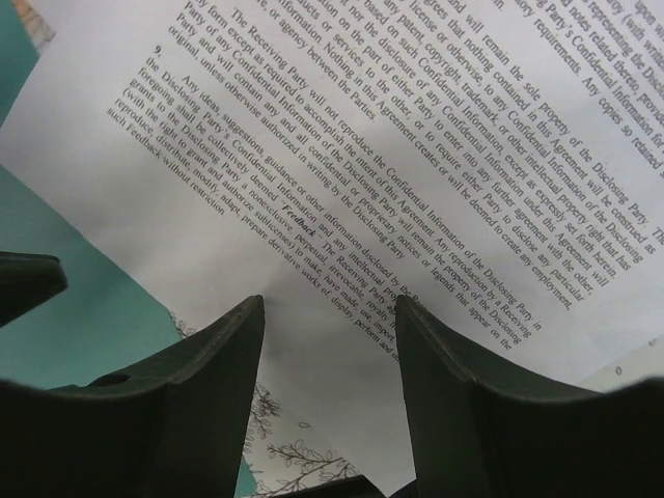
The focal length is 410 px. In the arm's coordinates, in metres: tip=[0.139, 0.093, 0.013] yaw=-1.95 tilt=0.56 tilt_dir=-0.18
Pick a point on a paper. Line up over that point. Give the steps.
Paper: pixel (326, 158)
Where the gripper would land: (329, 302)
Error right in the picture ≈ 0.000 m
Error up in the picture ≈ 0.053 m
Picture right, in the arm's axes = (cos(yaw), sin(yaw)) = (cos(-1.95), sin(-1.95)) = (-0.370, -0.929)
Picture up, in the arm's axes = (-sin(yaw), cos(yaw)) = (0.929, -0.370)
Move = error right × picture right + error up × picture up = 0.000 × (-0.370, -0.929) + 0.053 × (0.929, -0.370) = (0.049, -0.020) m
Target = tip + move = (0.139, 0.093) + (0.049, -0.020) = (0.188, 0.073) m
Distance to move = √(0.049² + (-0.020)²) = 0.053 m
Lined up before moving (within 0.02 m)? 0.053 ≥ 0.02, so no
